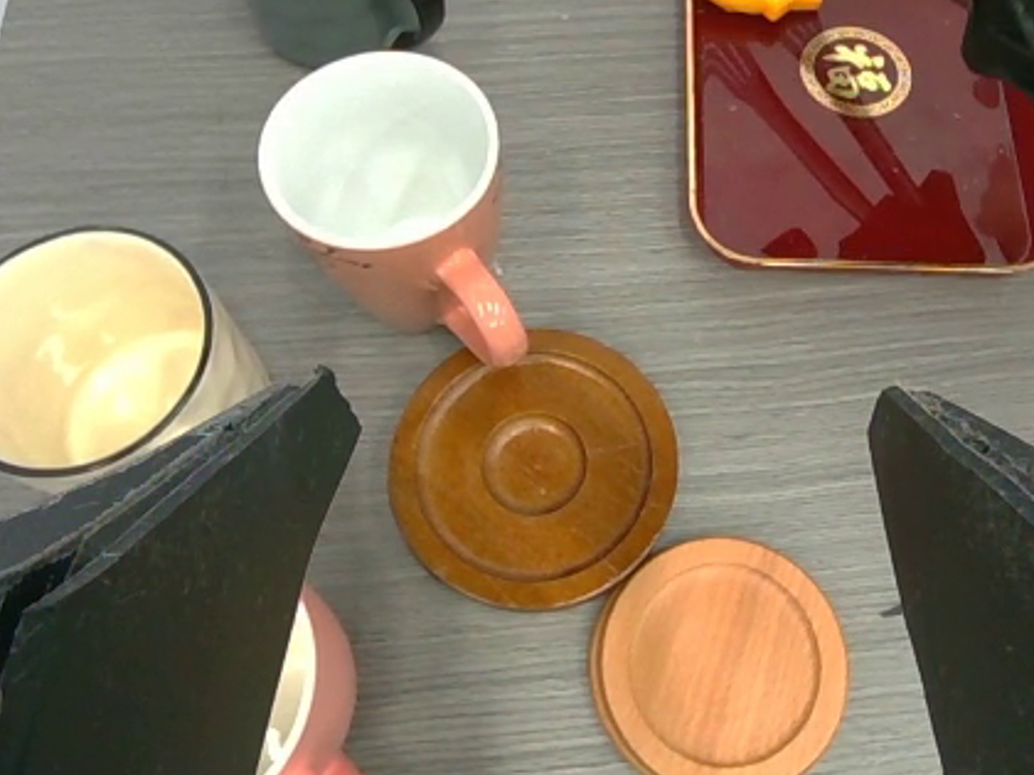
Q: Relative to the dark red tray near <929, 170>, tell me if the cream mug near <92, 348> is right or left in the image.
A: left
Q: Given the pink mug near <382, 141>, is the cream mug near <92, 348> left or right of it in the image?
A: left
